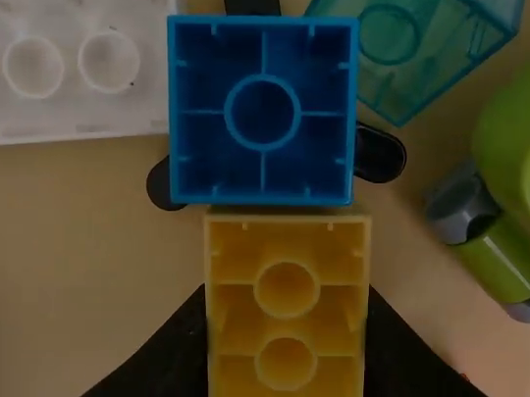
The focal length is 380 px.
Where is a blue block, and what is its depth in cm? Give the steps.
Position in the image: (263, 110)
Opposite edges: (261, 204), (263, 15)
Size in the image = sqrt((263 - 261)^2 + (204 - 15)^2) = 189 px
True size ≈ 3.2 cm
Depth = focal length * true size / size in the image = 380 * 3.2 / 189 = 6.4 cm
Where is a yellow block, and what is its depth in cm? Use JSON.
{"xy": [287, 303], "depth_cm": 7.4}
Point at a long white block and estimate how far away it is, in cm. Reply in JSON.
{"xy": [68, 59], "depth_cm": 8.0}
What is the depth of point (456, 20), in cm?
6.5
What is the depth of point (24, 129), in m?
0.08
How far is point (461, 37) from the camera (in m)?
0.07
